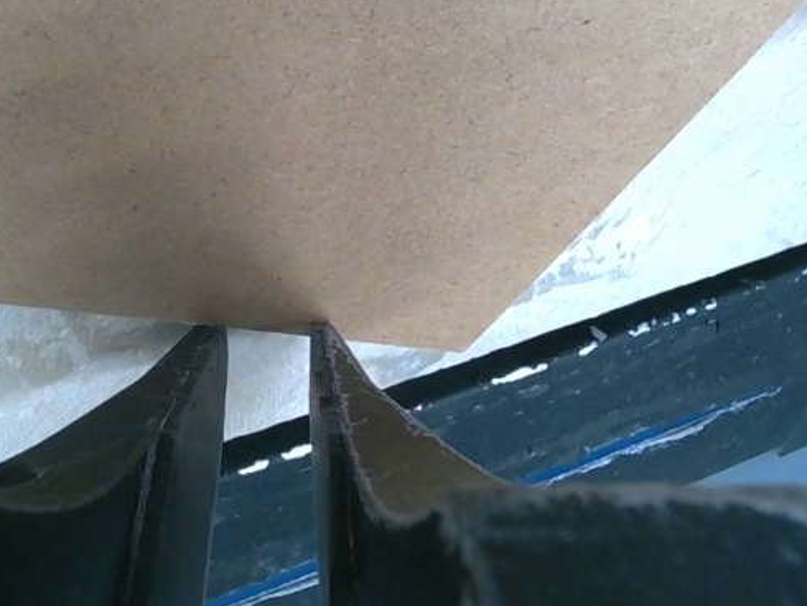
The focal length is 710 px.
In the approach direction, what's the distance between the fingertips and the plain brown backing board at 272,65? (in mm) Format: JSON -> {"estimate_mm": 7}
